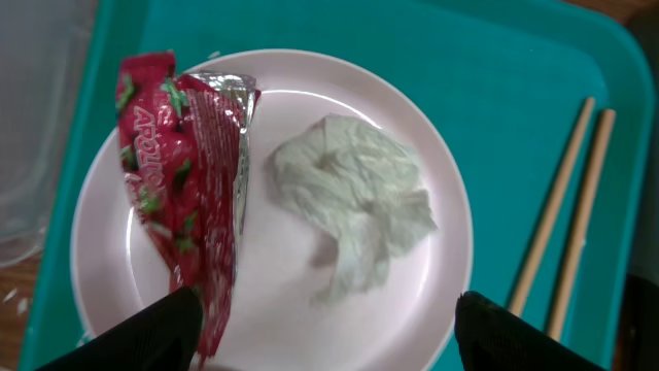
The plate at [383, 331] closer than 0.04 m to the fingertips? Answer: no
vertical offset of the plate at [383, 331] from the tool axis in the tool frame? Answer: 0.079 m down
